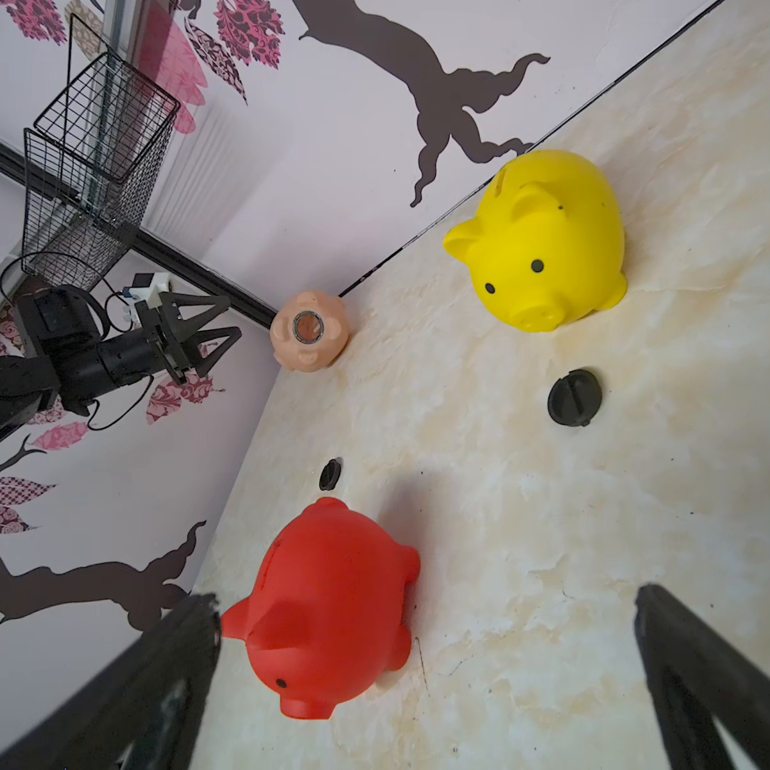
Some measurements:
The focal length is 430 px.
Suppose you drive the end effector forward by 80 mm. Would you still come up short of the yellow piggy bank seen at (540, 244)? yes
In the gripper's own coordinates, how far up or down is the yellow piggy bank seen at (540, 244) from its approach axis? 37 mm up
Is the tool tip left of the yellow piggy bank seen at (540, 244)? yes
